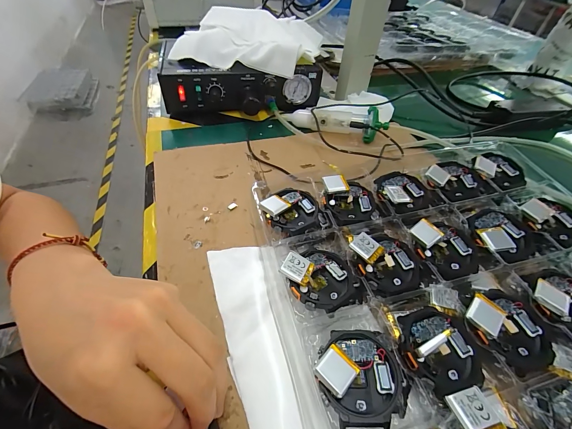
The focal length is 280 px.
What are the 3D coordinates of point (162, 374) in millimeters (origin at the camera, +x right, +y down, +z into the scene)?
(-60, 78, 138)

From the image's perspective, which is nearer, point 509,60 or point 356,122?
point 356,122

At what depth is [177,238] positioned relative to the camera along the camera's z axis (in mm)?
278

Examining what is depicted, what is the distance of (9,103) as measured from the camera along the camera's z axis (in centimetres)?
159.4

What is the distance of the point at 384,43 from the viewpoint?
631 mm

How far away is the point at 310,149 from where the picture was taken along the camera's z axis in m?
0.386

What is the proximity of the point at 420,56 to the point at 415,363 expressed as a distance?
2.083 feet

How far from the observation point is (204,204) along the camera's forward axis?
0.309m

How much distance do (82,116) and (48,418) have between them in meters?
2.165

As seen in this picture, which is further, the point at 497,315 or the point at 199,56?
the point at 199,56

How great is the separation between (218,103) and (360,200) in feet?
0.917

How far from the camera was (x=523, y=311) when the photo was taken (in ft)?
0.679

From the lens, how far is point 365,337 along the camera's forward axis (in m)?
0.187

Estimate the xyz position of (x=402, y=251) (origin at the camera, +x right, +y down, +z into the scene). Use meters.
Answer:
(0.099, 0.031, 0.240)

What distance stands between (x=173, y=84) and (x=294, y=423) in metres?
0.415

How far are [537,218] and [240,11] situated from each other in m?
0.498

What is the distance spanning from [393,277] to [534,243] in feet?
0.445

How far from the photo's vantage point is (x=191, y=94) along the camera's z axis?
411 millimetres

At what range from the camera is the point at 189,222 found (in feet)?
0.954

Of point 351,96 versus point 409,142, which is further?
point 351,96

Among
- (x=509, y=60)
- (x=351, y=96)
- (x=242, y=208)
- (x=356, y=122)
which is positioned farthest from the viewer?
(x=509, y=60)

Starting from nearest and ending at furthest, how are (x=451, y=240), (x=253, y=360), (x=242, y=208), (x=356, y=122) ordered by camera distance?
(x=253, y=360), (x=451, y=240), (x=242, y=208), (x=356, y=122)

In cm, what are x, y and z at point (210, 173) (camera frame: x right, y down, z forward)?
(-9.0, -4.9, 34.1)
